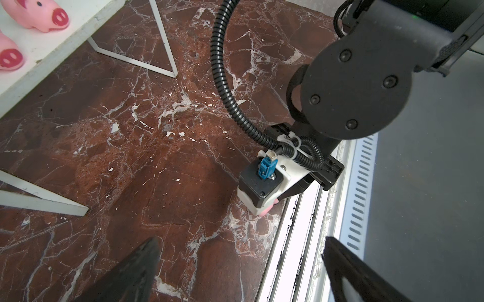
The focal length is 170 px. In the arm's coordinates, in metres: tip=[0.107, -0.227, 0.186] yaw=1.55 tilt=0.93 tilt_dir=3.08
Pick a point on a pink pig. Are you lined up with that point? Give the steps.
Pink pig: pixel (39, 14)
Going straight down, the gripper lands at: (232, 243)
Offset right in the image ~ -0.190 m
Offset up in the image ~ 0.184 m
Image right, in the arm's axes = (cos(yaw), sin(yaw)) = (cos(1.55), sin(1.55)) = (0.021, 1.000)
Image up, in the arm's axes = (-sin(yaw), cos(yaw)) = (-1.000, 0.021)
Move = offset right * image right + offset up * image up = -0.190 * (0.021, 1.000) + 0.184 * (-1.000, 0.021) = (-0.188, -0.186) m
New position = tip + move = (0.107, -0.227) + (-0.188, -0.186) = (-0.081, -0.413) m
Length of the move = sqrt((-0.188)**2 + (-0.186)**2) = 0.264 m
Lined up (within 0.02 m)? 0.264 >= 0.02, so no
